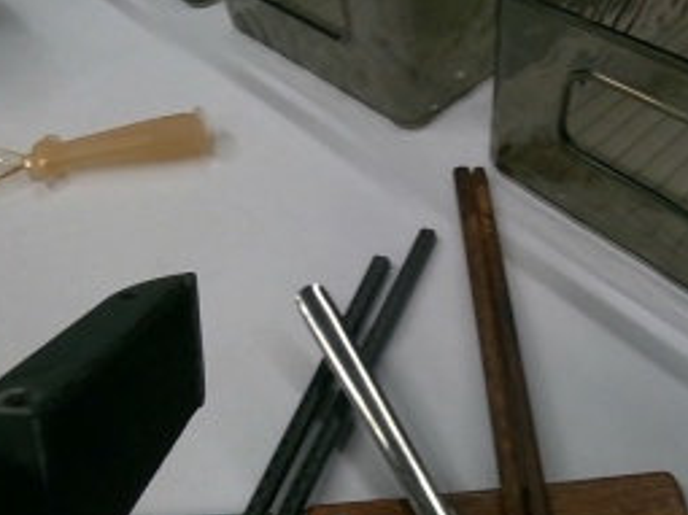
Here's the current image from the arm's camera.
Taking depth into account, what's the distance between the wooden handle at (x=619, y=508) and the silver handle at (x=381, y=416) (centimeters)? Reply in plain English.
Just about 6.7 centimeters.

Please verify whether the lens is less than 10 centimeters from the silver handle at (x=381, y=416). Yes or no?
No

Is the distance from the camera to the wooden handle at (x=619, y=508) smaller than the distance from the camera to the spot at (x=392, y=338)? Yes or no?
Yes

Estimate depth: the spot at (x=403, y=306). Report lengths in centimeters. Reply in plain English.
20.2 centimeters, roughly.

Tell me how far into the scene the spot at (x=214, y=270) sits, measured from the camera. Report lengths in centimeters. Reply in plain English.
22.7 centimeters, roughly.

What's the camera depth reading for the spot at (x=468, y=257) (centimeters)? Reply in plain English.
That's 20.2 centimeters.

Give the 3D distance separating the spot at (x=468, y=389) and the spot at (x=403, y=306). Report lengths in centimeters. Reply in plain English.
Just about 3.8 centimeters.

